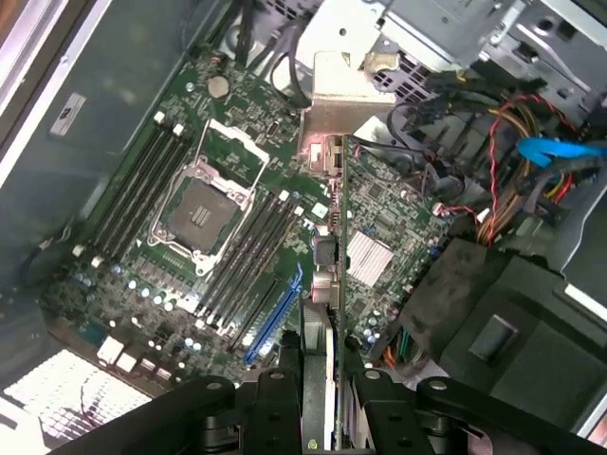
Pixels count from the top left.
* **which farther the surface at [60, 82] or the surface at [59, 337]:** The surface at [59, 337].
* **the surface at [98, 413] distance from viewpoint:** 39.8 cm.
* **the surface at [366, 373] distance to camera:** 11.1 cm.
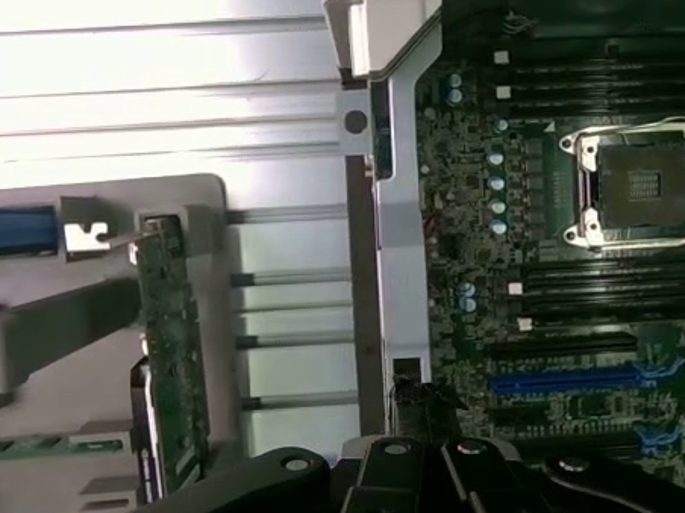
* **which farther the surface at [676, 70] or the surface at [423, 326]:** The surface at [676, 70].
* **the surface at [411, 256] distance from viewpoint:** 20.9 cm.
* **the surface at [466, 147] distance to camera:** 35.1 cm.
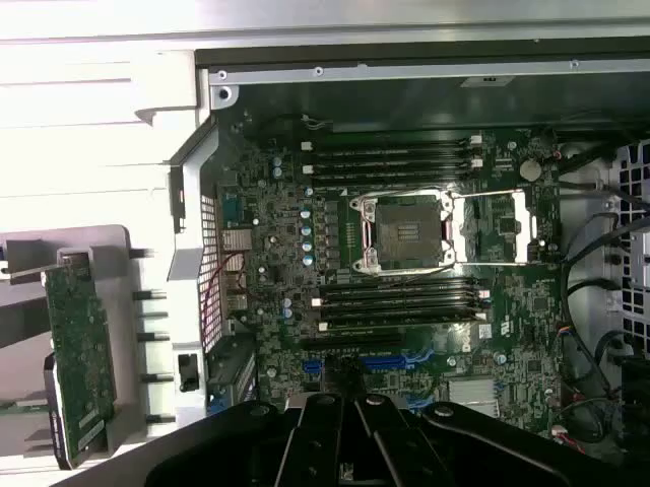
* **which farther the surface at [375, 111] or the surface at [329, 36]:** The surface at [329, 36].
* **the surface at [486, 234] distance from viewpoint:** 36.4 cm.
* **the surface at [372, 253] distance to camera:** 36.0 cm.
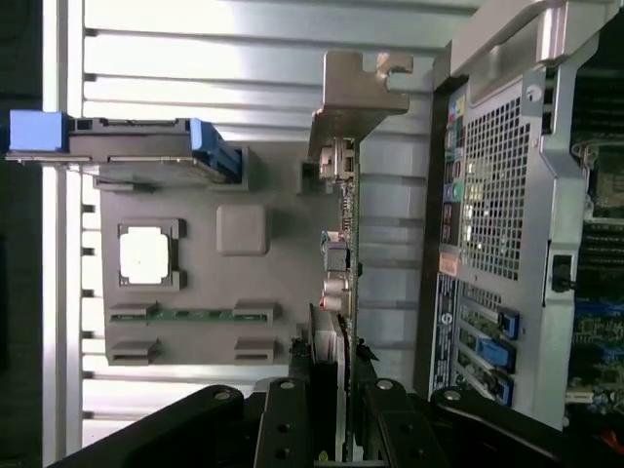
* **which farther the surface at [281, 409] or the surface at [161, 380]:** The surface at [161, 380].
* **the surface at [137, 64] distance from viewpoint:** 35.0 cm.
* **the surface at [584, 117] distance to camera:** 34.2 cm.
